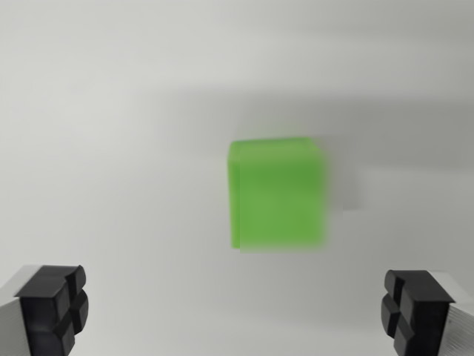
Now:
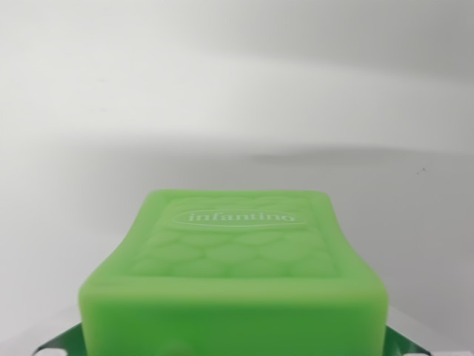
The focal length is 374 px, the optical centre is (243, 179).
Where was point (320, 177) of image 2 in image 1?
[319, 143]
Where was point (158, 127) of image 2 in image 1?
[221, 118]
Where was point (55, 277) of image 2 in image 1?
[160, 215]
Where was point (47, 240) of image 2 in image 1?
[155, 192]
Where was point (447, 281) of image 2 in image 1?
[404, 205]
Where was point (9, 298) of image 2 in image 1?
[131, 231]
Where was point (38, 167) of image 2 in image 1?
[151, 146]
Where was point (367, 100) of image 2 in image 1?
[344, 95]
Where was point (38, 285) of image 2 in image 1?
[149, 221]
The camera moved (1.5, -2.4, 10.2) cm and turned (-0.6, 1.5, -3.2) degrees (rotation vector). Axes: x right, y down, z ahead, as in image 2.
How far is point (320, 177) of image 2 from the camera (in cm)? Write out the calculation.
Match in image 1: (319, 143)
Lens distortion: small
Without the rotation = (319, 143) rotated by (0.6, -1.5, 3.2) degrees = (311, 143)
Parallax in y = 143 − 177 = -34 px
Pixels from centre = 143 − 179 = -36 px
Depth = (focal length × move down − pixels from centre × move ahead) / parallax = (374 × (-2.4) − (-36) × 10.2) / (-34) = (-897.6 − (-367.2)) / (-34) = -530.4 / (-34) = 15.6 cm
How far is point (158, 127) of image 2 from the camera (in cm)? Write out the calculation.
Match in image 1: (221, 118)
Lens distortion: small
Without the rotation = (221, 118) rotated by (0.6, -1.5, 3.2) degrees = (215, 112)
Parallax in x = 215 − 158 = 57 px
Pixels from centre = 215 − 243 = -28 px
Depth = (focal length × move right − pixels from centre × move ahead) / parallax = (374 × 1.5 − (-28) × 10.2) / 57 = (561 − (-285.6)) / 57 = 846.6 / 57 = 14.9 cm
